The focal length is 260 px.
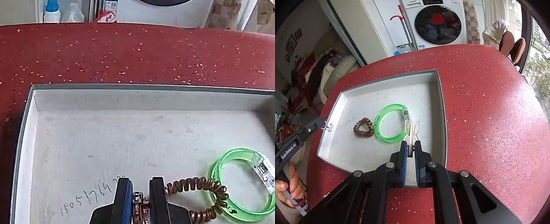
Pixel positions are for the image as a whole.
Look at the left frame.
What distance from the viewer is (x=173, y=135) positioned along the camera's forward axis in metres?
0.263

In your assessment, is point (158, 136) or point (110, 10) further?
point (110, 10)

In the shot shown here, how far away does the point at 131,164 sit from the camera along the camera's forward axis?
9.13 inches

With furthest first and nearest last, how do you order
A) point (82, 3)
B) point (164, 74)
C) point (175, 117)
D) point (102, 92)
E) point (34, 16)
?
point (82, 3) > point (34, 16) > point (164, 74) > point (175, 117) > point (102, 92)

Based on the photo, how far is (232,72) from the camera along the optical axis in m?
0.369

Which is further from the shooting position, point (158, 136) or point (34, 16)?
point (34, 16)

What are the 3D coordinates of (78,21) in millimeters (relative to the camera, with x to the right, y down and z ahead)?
(-270, -413, 1120)

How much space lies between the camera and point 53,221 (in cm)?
18.4

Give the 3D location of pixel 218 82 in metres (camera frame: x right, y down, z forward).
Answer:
(0.111, -0.041, 0.345)

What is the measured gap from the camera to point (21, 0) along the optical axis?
85.3 cm

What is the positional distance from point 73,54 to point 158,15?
106.9cm

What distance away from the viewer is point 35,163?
21.6cm

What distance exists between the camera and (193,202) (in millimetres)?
213

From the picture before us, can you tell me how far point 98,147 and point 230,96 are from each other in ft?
0.525

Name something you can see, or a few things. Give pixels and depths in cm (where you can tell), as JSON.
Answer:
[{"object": "small silver rhinestone charm", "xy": [138, 208]}, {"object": "green bangle", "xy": [249, 188]}, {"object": "brown spiral hair tie", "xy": [198, 196]}, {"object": "grey tray", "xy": [160, 93], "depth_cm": 26.8}]

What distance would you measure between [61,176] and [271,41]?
47.6cm

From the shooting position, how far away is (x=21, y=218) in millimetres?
164

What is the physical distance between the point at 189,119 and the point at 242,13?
141.3 cm
